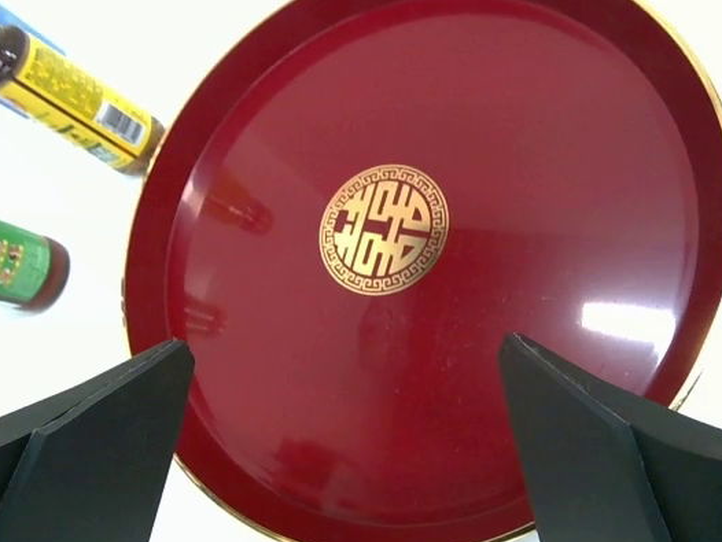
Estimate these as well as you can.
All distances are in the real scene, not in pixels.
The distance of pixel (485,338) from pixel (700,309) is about 8.4 cm.
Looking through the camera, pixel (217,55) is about 37.1 cm away.
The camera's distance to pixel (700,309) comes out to 19.9 cm.
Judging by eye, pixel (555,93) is 26.0 cm from the camera.
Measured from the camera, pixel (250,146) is 33.2 cm away.
